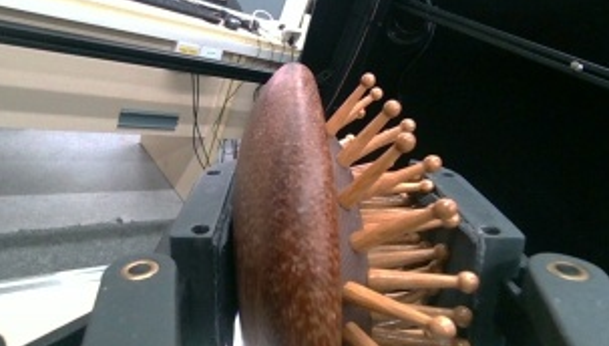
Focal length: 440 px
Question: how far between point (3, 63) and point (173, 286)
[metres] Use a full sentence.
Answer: The distance of point (3, 63) from point (173, 286) is about 1.365 m.

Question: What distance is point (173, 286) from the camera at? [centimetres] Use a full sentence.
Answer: Relative to the camera, point (173, 286) sits at a depth of 6.8 cm.

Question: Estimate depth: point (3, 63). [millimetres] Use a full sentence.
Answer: Seen from the camera, point (3, 63) lies at a depth of 1131 mm.

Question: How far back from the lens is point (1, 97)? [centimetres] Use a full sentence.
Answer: The distance from the camera to point (1, 97) is 118.0 cm.

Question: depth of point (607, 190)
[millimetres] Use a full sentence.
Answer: Looking through the camera, point (607, 190) is about 1046 mm away.

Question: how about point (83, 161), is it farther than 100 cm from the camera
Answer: yes

